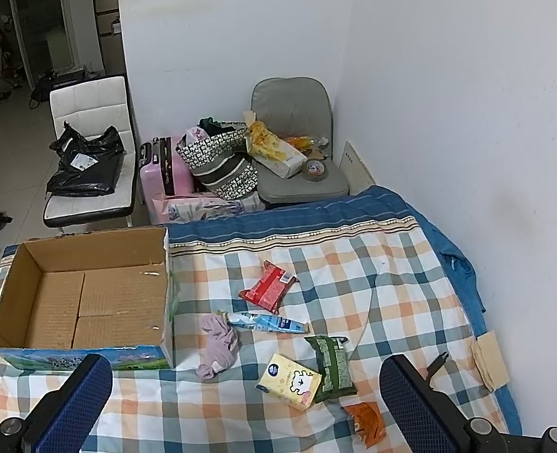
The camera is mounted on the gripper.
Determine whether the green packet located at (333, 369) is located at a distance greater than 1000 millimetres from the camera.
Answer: no
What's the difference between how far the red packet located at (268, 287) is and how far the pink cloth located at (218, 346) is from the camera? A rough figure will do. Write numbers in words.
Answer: one hundred twelve millimetres
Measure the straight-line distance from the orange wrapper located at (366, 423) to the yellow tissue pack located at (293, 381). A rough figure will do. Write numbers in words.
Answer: one hundred forty-eight millimetres
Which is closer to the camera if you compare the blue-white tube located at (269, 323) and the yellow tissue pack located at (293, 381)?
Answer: the yellow tissue pack
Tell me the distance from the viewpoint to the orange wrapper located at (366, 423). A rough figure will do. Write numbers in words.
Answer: four hundred forty-six millimetres
